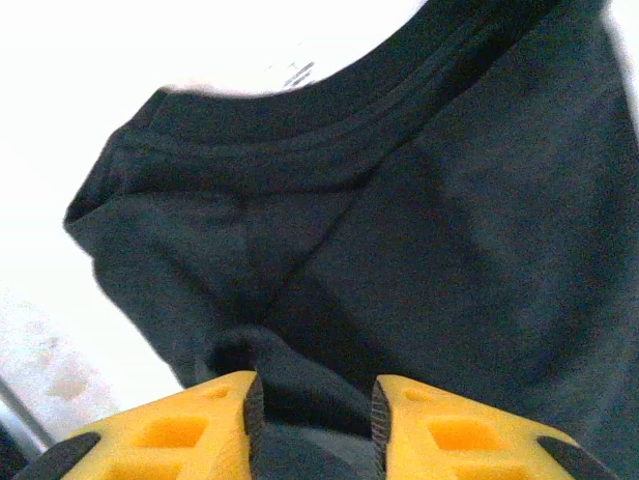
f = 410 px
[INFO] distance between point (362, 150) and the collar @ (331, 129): 17mm
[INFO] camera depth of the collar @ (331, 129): 172mm
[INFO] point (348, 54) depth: 180mm
